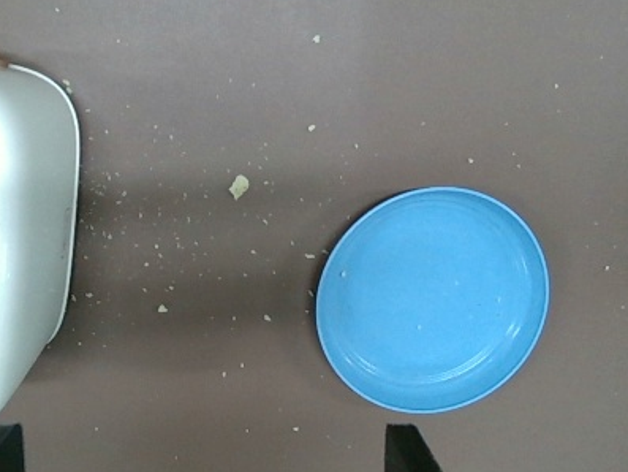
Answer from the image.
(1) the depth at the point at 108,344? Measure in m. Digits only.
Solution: 0.514
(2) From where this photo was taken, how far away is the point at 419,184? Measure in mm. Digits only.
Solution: 527
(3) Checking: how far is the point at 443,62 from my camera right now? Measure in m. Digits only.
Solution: 0.505
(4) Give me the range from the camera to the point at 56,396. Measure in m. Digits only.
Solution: 0.517
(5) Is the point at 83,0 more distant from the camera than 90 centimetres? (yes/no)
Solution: no
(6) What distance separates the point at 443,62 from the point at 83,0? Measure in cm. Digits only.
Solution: 29.0
